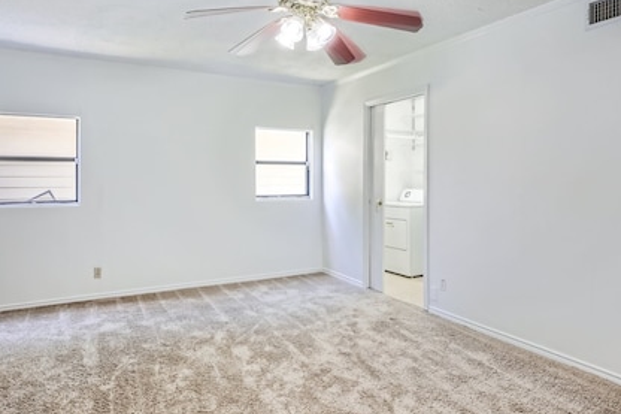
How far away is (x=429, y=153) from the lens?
4.15 m

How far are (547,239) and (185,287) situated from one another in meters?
3.61

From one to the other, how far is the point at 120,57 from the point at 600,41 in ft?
13.3

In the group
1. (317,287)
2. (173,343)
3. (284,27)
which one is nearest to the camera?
(284,27)

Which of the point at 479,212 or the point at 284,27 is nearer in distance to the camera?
the point at 284,27

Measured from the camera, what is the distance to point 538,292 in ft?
10.7

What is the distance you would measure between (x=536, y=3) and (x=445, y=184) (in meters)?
1.59

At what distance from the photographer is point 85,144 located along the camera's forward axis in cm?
454

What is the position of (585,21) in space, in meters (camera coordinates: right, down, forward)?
(1.75, -1.18, 2.81)

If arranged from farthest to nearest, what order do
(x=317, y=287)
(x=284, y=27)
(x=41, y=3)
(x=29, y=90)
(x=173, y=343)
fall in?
(x=317, y=287), (x=29, y=90), (x=173, y=343), (x=41, y=3), (x=284, y=27)

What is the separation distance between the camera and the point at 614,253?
110 inches

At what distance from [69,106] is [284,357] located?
3.21m

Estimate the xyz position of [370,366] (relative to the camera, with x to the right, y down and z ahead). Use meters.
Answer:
(0.39, 1.03, 3.09)

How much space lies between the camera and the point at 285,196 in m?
5.75

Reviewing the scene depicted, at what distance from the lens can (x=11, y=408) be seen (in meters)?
2.57

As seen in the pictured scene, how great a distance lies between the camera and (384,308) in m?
4.39

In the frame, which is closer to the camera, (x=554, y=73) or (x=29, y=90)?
(x=554, y=73)

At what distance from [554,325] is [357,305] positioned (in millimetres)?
1784

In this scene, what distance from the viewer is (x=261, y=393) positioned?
273 cm

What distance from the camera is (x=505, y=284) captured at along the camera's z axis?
3.52 meters

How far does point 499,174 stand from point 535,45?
3.16 ft

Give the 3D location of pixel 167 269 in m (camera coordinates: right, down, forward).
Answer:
(-1.54, 0.66, 5.02)

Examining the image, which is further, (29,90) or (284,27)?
(29,90)
